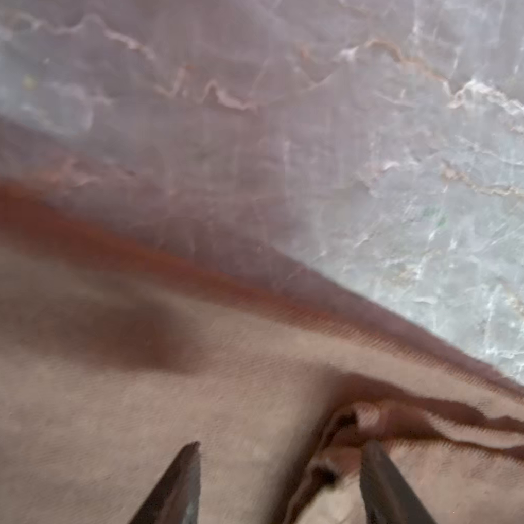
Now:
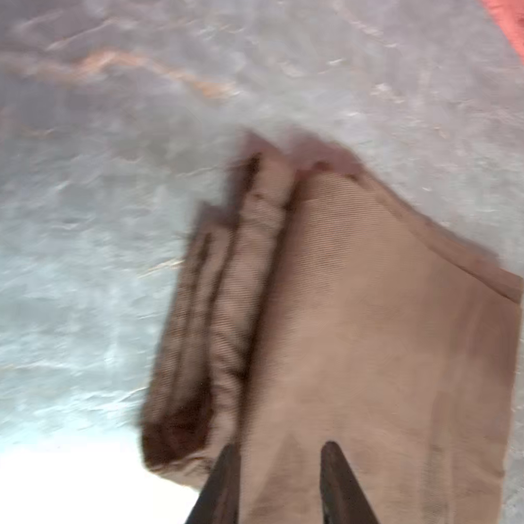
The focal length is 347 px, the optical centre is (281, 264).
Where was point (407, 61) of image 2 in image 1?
out of view
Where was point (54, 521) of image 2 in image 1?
out of view
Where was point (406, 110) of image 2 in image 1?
out of view
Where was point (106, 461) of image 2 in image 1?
out of view
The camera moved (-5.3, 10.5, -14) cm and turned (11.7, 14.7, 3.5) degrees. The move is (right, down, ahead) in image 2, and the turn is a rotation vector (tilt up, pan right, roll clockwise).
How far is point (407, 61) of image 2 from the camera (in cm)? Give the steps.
In image 1: out of view, so can't triangulate
Depth: about 31.6 cm
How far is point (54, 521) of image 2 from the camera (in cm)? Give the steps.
In image 1: out of view, so can't triangulate
Depth: about 18.1 cm
